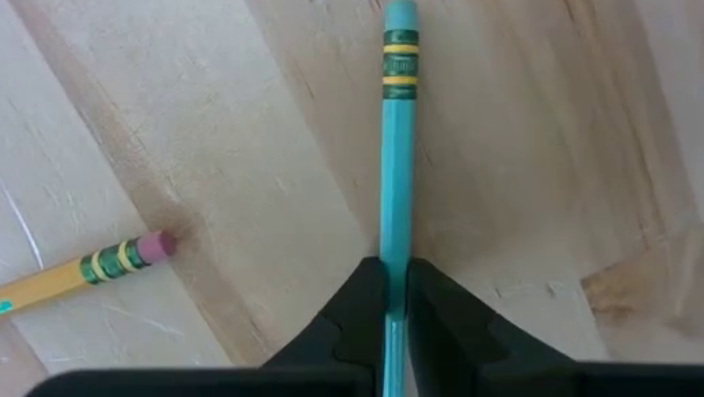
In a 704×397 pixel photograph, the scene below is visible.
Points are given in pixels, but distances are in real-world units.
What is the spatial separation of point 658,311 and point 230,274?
0.112 meters

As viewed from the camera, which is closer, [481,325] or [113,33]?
[481,325]

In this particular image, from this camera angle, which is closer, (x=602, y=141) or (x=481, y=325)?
(x=481, y=325)

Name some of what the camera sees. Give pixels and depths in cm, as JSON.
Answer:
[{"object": "teal pen", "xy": [398, 141], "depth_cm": 9.7}, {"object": "yellow pencil", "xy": [42, 284], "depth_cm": 10.4}]

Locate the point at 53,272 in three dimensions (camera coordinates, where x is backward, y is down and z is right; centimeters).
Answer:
(-10.4, 1.7, -7.1)

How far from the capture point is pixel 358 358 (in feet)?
0.197

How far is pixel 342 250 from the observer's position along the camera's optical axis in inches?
4.27

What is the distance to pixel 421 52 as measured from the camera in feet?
0.326

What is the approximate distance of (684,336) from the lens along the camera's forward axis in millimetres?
118

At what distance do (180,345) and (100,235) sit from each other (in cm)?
3.4

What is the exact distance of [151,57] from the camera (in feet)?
0.319

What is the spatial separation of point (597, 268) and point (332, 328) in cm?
7.9

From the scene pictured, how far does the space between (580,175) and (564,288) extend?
0.097 ft

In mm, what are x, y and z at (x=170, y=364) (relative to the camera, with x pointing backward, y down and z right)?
(-113, 43, -47)

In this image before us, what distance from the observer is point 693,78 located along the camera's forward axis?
0.103 meters

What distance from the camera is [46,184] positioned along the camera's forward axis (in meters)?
0.102

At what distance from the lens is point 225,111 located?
100mm
